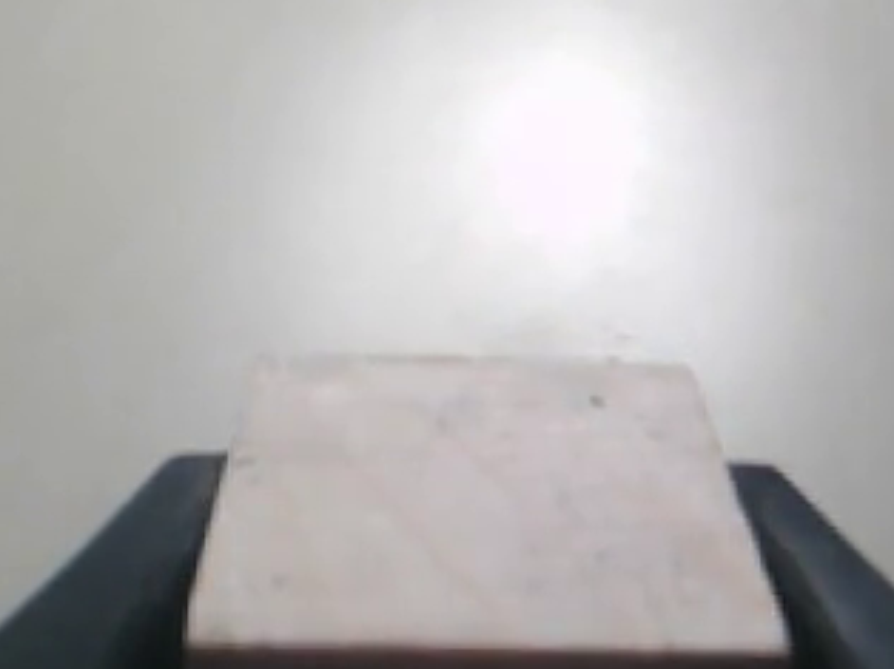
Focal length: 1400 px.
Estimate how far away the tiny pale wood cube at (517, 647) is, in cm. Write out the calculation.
Physical size ≈ 3.7 cm
Opposite edges: (189, 647), (784, 647)
Size in pixels = 784 − 189 = 595 px
Depth = focal length × physical size ÷ size in pixels = 1400 × 3.7 ÷ 595 = 8.7 cm
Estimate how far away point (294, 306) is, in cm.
48.1
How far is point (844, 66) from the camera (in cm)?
69.3
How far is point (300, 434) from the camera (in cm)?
10.9
